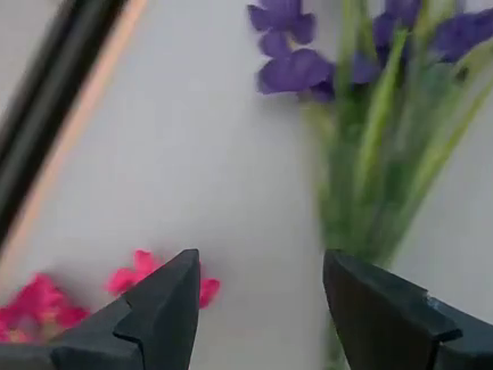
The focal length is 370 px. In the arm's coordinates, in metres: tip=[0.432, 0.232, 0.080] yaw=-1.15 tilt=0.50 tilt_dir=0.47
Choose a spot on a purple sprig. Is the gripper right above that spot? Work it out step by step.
Purple sprig: at (375, 125)
Where the gripper would land: (255, 269)
Offset right in the picture ≈ 0.056 m
Offset up in the picture ≈ 0.066 m
Picture right, in the arm's axes = (cos(yaw), sin(yaw)) = (cos(-1.15), sin(-1.15)) = (0.408, -0.913)
Picture up, in the arm's axes = (-sin(yaw), cos(yaw)) = (0.913, 0.408)
Move = offset right · picture right + offset up · picture up = 0.056 · (0.408, -0.913) + 0.066 · (0.913, 0.408) = (0.083, -0.024) m
Target = tip + move = (0.432, 0.232) + (0.083, -0.024) = (0.515, 0.208) m
Length of the move = √(0.083² + (-0.024)²) = 0.086 m
Lined up (within 0.02 m)? 0.086 ≥ 0.02, so no
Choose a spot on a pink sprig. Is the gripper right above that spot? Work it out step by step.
Pink sprig: at (33, 305)
Where the gripper would land: (255, 269)
Offset right in the picture ≈ -0.107 m
Offset up in the picture ≈ -0.017 m
Picture right, in the arm's axes = (cos(yaw), sin(yaw)) = (cos(-1.15), sin(-1.15)) = (0.408, -0.913)
Picture up, in the arm's axes = (-sin(yaw), cos(yaw)) = (0.913, 0.408)
Move = offset right · picture right + offset up · picture up = -0.107 · (0.408, -0.913) + (-0.017) · (0.913, 0.408) = (-0.059, 0.091) m
Target = tip + move = (0.432, 0.232) + (-0.059, 0.091) = (0.373, 0.323) m
Length of the move = √((-0.059)² + 0.091²) = 0.108 m
Lined up (within 0.02 m)? 0.108 ≥ 0.02, so no
